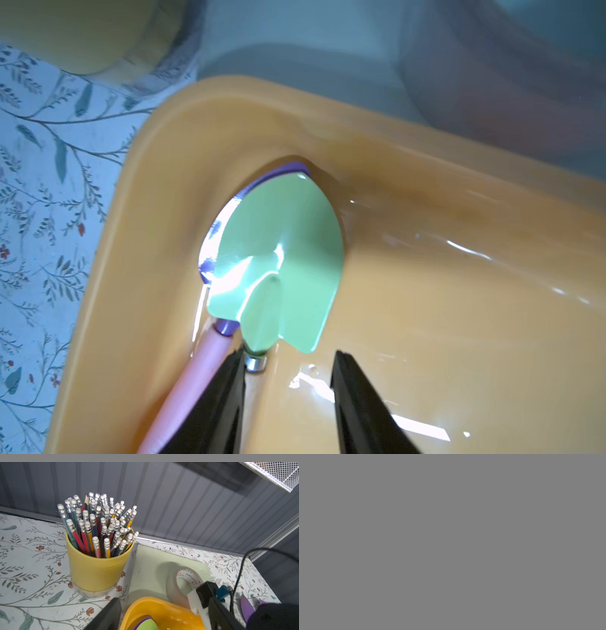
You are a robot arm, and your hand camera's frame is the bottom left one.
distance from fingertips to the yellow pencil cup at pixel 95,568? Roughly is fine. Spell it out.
Sixteen centimetres
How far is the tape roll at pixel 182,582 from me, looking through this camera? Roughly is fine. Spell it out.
Thirty-seven centimetres
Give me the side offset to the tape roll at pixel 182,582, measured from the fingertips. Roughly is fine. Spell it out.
Six centimetres to the right
